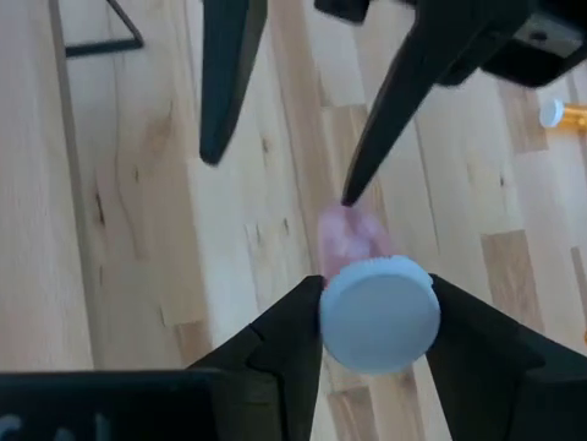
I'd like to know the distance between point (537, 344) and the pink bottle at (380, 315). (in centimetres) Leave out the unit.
3.1
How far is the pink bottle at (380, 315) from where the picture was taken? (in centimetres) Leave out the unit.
8.3
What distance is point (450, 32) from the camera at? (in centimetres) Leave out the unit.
11.2
